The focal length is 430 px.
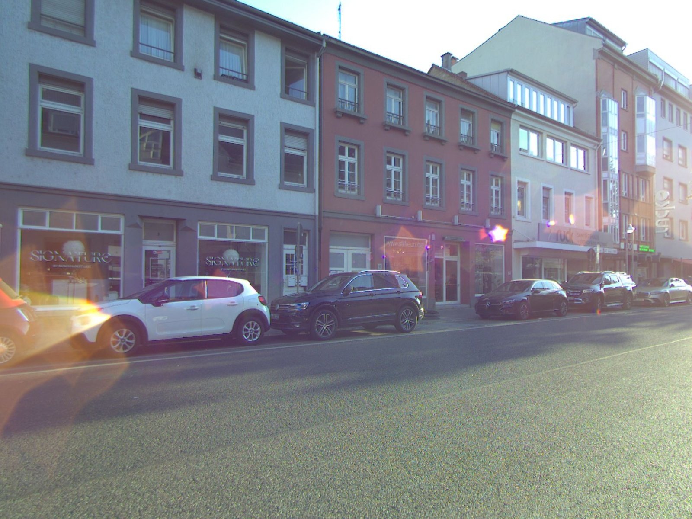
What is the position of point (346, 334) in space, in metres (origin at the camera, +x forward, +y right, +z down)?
(10.46, -0.01, 1.78)

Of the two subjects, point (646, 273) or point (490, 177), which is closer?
point (490, 177)

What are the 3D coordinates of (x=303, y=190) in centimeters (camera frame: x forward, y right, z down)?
(1518, -154, -234)

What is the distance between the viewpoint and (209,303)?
28.6 ft

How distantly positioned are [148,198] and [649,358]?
12247mm

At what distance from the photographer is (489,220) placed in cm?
2156

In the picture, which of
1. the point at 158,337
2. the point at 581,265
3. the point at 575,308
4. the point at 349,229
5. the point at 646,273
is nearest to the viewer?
the point at 158,337

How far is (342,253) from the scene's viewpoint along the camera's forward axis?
1652cm

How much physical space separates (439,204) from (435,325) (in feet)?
26.8

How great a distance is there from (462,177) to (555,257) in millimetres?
9200

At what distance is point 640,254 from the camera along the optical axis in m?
29.3

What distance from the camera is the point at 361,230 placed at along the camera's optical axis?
1709 centimetres

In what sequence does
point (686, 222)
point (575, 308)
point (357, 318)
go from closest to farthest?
1. point (357, 318)
2. point (575, 308)
3. point (686, 222)

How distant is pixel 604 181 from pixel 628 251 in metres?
4.75

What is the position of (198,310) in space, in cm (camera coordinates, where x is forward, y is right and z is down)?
(856, -300, 100)

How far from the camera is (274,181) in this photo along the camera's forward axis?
47.5ft

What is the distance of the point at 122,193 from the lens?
1160cm

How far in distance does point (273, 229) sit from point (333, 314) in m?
5.15

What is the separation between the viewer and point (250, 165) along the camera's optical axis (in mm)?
13962

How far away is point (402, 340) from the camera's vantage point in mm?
9341

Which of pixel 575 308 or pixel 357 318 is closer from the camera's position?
pixel 357 318

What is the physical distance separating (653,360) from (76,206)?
13.2 meters

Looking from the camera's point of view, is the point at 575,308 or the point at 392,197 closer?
the point at 392,197
